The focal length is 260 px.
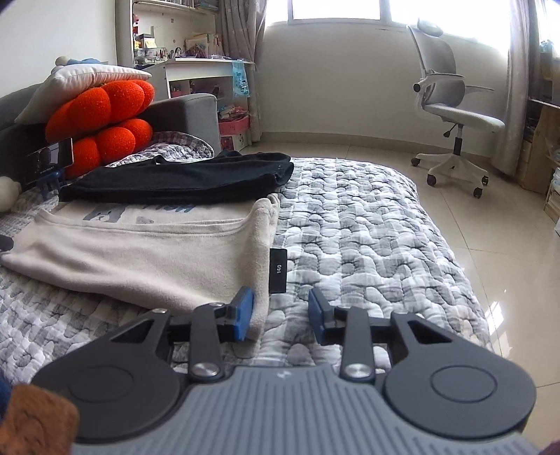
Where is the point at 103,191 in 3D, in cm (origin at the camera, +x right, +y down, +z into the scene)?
(-26.4, -5.9, 31.6)

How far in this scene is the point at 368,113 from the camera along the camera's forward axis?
6.066 feet

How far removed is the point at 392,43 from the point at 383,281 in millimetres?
2120

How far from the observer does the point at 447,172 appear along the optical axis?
1.35 metres

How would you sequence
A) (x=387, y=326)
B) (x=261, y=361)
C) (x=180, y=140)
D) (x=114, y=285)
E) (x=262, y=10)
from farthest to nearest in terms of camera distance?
(x=262, y=10) > (x=180, y=140) > (x=114, y=285) > (x=261, y=361) > (x=387, y=326)

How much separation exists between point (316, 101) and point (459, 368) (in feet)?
7.14

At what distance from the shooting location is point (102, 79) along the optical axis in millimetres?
532

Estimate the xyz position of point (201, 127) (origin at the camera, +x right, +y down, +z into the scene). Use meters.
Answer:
(-0.260, -0.336, 0.767)

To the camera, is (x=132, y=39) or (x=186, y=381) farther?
(x=132, y=39)

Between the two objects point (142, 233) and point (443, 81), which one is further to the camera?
point (443, 81)

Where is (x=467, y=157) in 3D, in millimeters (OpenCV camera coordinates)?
(1521, -608, 1670)

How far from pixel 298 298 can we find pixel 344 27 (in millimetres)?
2175

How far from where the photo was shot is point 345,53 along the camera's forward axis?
1636mm

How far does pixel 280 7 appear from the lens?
1.56 metres

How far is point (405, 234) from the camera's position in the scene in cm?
22.5

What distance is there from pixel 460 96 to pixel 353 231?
1.77 metres

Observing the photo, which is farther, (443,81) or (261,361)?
(443,81)

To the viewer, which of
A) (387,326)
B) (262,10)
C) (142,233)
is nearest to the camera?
(387,326)

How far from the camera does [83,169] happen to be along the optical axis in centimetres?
50.9

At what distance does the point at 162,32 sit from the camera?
132.6 centimetres

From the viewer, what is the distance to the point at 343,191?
31.2 cm

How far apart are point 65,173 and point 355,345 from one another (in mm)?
731

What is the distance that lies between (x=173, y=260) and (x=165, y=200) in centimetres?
12.4
